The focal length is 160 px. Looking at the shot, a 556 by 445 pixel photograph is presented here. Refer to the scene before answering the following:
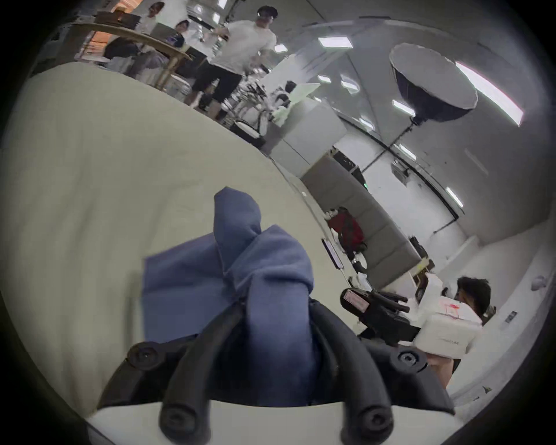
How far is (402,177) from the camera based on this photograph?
18.109 ft

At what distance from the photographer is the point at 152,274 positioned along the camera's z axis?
0.148m

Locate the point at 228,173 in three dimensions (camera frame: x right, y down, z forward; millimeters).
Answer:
(-154, -153, 482)

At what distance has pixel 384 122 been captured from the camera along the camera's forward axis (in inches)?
234.13

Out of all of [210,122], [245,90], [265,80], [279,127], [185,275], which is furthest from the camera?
[265,80]

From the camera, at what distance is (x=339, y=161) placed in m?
4.238

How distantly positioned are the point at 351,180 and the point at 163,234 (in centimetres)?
120.3

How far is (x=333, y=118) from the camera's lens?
2.835 meters

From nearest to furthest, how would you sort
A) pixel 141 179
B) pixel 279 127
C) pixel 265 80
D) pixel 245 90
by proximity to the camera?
pixel 141 179, pixel 245 90, pixel 279 127, pixel 265 80

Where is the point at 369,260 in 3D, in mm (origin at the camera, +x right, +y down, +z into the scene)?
(562, 236, 911)

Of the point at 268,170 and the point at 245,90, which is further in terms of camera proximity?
the point at 245,90

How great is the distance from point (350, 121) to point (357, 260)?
8943 mm

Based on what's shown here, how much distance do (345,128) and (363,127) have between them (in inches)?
205.03

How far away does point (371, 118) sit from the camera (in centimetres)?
657.2

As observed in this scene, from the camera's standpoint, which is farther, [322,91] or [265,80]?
[322,91]

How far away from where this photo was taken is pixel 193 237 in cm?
23.7

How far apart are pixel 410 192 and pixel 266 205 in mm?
7416

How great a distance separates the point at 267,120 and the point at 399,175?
614.4cm

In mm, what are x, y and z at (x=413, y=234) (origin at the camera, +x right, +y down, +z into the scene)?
(5275, 441, 5020)

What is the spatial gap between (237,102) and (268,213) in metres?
4.131

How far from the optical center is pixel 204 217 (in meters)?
0.285

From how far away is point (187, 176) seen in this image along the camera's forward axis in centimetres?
31.7
